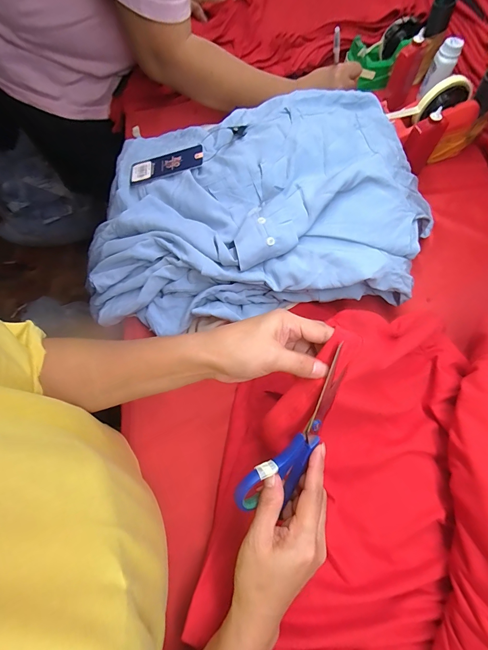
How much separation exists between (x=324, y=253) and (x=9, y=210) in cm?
138.2

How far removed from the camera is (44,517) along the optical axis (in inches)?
7.61

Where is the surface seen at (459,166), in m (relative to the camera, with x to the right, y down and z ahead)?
(0.401, -0.294, 0.578)

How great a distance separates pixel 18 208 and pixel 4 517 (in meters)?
1.423

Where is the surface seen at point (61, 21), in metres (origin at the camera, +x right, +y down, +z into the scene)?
(-0.300, -0.498, 0.525)

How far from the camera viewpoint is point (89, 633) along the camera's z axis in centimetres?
18.7

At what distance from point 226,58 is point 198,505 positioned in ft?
2.258

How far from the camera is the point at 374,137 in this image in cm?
45.0

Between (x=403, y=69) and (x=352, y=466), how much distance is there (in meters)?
0.674

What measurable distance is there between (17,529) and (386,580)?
1.155 feet

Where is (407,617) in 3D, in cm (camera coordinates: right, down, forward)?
(16.6, 29.8, 30.8)

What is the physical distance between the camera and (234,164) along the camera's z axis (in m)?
0.448

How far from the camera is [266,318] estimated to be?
0.270 metres

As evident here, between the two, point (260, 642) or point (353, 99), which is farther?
point (353, 99)

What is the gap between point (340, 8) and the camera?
824mm

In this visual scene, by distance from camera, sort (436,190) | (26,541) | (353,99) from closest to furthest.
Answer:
(26,541) < (353,99) < (436,190)

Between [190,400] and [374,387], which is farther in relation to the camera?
[190,400]

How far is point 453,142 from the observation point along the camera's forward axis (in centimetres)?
54.8

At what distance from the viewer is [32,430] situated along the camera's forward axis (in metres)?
0.222

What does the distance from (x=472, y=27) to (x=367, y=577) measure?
91.7cm

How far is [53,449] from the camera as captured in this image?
225 millimetres

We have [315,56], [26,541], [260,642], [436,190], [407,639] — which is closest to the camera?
[26,541]

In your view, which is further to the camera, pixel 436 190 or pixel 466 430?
pixel 436 190
